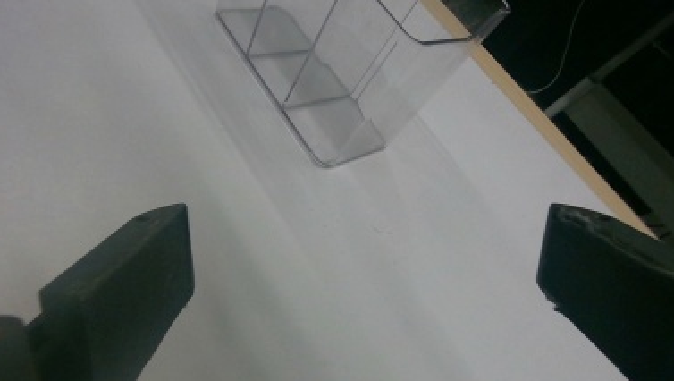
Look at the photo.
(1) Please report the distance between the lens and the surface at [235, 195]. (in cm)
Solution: It's about 17.6 cm away.
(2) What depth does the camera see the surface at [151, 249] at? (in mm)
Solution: 74 mm.
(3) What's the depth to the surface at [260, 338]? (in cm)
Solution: I'd estimate 14.7 cm.
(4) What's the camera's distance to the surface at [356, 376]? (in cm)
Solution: Maybe 15.7 cm.
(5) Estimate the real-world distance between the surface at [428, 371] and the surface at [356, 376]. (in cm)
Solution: approx 3.7 cm
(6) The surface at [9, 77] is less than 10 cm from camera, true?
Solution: No.
